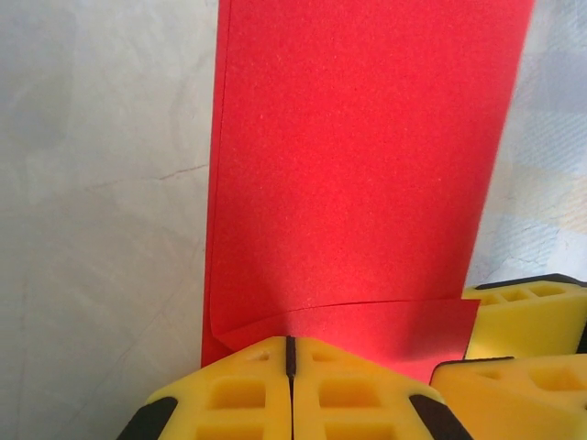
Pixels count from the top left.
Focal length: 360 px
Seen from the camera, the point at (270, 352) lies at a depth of 80 mm.
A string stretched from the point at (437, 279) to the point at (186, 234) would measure 98 mm.
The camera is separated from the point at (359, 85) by 83 mm.
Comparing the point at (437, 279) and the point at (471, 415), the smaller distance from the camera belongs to the point at (471, 415).
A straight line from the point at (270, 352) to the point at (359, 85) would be 64 mm long.
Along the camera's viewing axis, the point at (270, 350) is 81 mm out.
